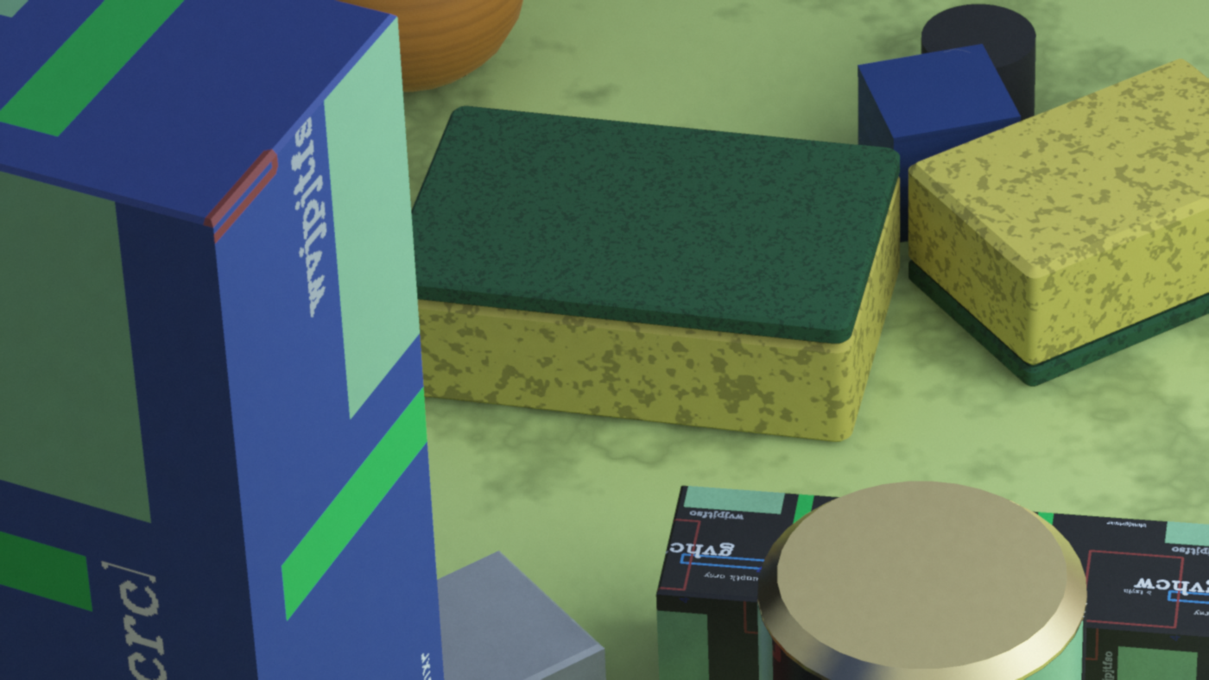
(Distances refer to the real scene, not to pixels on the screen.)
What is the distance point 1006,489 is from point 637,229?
0.111 meters

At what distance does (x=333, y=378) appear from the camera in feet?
2.781

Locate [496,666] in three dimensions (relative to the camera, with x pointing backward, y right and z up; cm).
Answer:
(-119.5, -2.4, -7.3)

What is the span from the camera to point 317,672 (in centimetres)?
87.0

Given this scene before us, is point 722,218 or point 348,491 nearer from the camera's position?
point 348,491

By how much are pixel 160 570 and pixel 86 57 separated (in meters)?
0.082

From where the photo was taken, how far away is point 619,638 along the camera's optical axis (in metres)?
1.242

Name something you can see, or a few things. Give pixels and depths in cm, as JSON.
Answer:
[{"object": "sponge", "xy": [655, 271], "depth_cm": 129.2}]

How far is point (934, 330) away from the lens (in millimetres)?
1330

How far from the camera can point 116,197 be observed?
2.625 feet

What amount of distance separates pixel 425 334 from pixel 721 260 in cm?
7.4

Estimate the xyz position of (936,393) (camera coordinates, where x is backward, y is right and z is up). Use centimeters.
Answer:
(-131.0, 8.1, -1.3)

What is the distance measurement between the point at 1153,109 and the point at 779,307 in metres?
0.123

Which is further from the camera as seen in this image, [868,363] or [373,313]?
[868,363]

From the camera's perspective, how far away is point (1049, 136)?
4.367ft

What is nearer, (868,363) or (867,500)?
(867,500)

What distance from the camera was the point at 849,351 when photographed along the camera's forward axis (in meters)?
1.279

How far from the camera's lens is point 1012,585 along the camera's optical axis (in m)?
1.066
